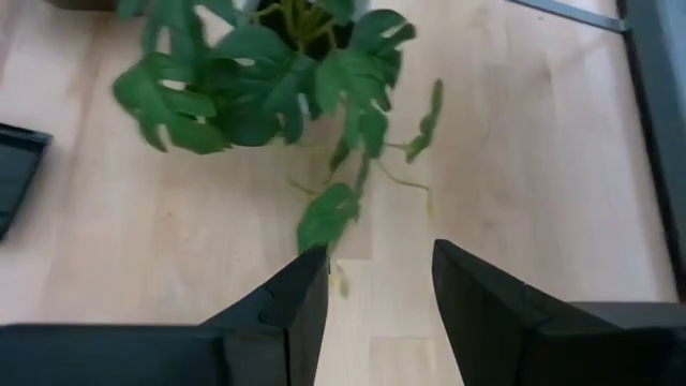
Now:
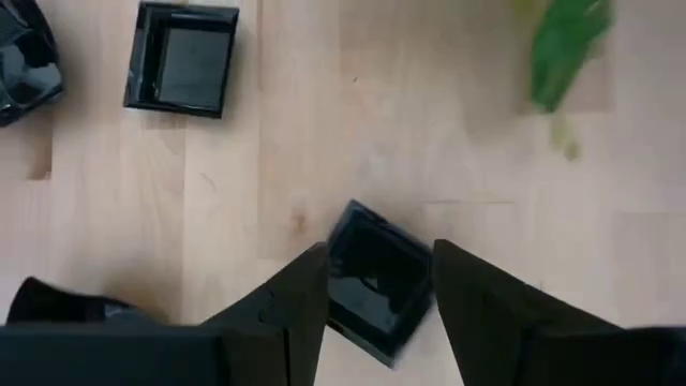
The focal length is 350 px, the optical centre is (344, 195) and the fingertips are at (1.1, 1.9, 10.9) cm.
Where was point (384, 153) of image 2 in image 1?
[187, 282]
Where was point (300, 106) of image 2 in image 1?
[107, 232]
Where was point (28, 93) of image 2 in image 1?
out of view
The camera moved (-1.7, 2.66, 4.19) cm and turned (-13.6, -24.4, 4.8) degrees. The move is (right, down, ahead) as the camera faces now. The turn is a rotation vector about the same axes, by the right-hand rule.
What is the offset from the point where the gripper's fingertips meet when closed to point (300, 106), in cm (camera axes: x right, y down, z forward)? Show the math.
In image 1: (107, 232)
Lens distortion: small
With the camera's turn undone = (107, 232) rotated by (13.6, 24.4, -4.8) degrees = (285, 159)
Parallax in y = 159 − 106 = 53 px
Pixels from centre = 159 − 195 = -36 px
Depth = (focal length × move down − pixels from centre × move ahead) / parallax = (350 × 2.66 − (-36) × 4.19) / 53 = (931 − (-150.84)) / 53 = 1081.84 / 53 = 20.4 cm
Right of the camera = (x − centre x) × depth / focal length = (300 − 344) × 20.4 / 350 = -2.6 cm
Down from the camera = (y − centre y) × depth / focal length = (106 − 195) × 20.4 / 350 = -5.2 cm
From the fingertips = (right, down, depth) − fingertips = (-2.6, -5.2, 20.4) − (1.1, 1.9, 10.9) = (-3.7, -7.1, 9.5) cm
Would closing now pinch that exact spot? no
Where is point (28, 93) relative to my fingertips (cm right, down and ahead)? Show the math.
In image 1: out of view, so can't triangulate
Estimated depth ≈ 20.0 cm
Right of the camera ≈ -18.3 cm
Down from the camera ≈ -5.9 cm
From the fingertips = (right, down, depth) − fingertips = (-18.3, -5.9, 20.0) − (1.1, 1.9, 10.9) = (-19.4, -7.8, 9.1) cm
Would closing now pinch that exact spot? no
